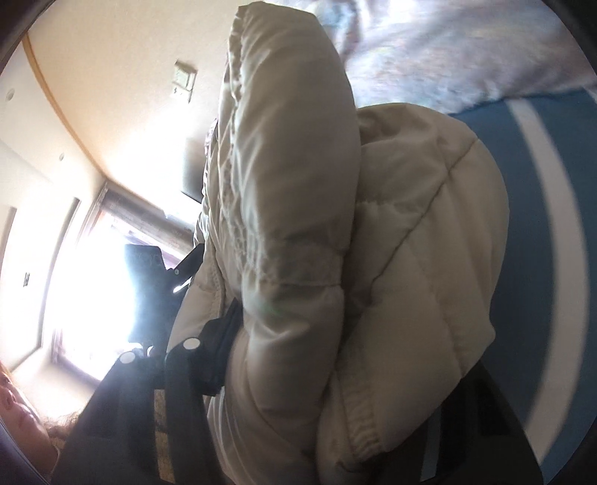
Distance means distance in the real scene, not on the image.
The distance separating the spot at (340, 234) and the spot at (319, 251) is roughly 0.3 inches.
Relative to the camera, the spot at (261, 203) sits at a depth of 2.5 inches.
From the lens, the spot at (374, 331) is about 2.7 inches away.
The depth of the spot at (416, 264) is 2.6 inches.
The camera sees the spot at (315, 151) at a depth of 2.4 inches.
